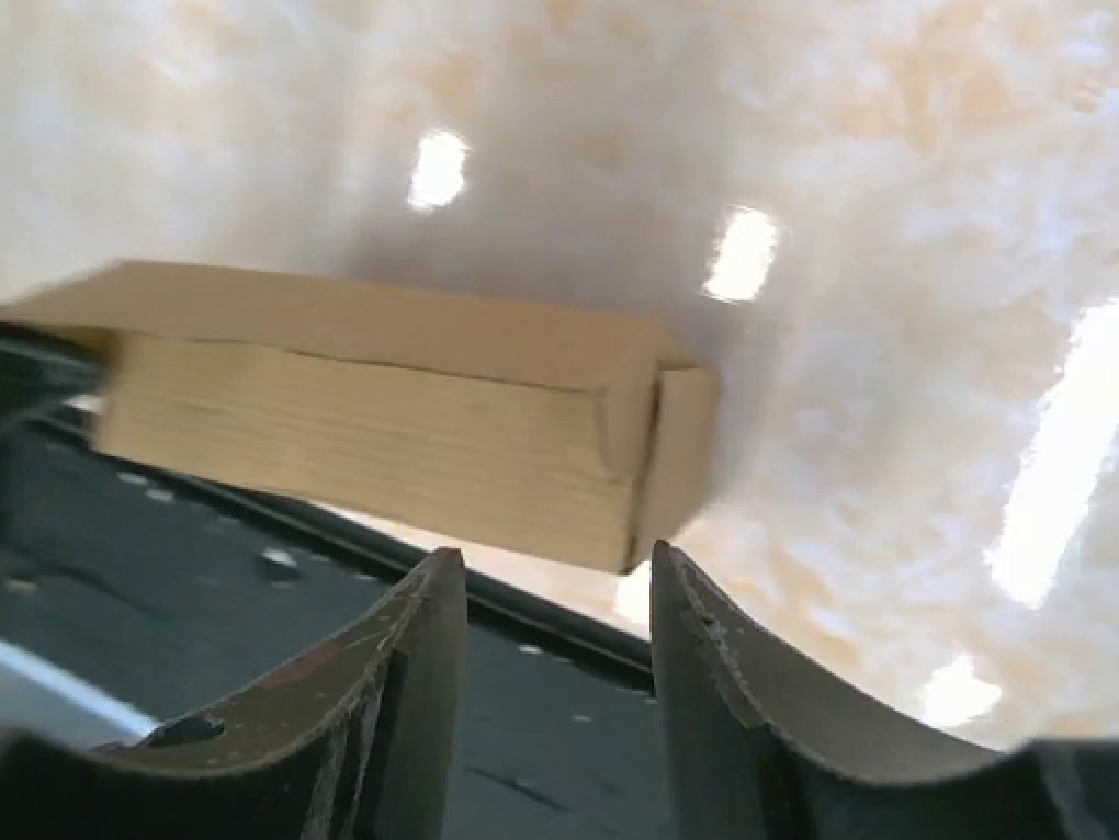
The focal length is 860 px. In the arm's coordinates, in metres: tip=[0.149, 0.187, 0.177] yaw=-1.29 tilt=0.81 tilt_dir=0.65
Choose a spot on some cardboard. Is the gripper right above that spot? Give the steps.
Cardboard: pixel (538, 428)
Going straight down, the gripper lands at: (731, 447)
Gap right in the image: about -0.032 m
Gap up in the image: about 0.015 m
Image right, in the arm's axes = (cos(yaw), sin(yaw)) = (cos(-1.29), sin(-1.29)) = (0.277, -0.961)
Image up, in the arm's axes = (-sin(yaw), cos(yaw)) = (0.961, 0.277)
Move = gap right * image right + gap up * image up = -0.032 * (0.277, -0.961) + 0.015 * (0.961, 0.277) = (0.006, 0.035) m
Target = tip + move = (0.149, 0.187) + (0.006, 0.035) = (0.155, 0.222) m
Distance to move = sqrt(0.006^2 + 0.035^2) = 0.036 m
Lined up (within 0.02 m)? 0.036 >= 0.02, so no
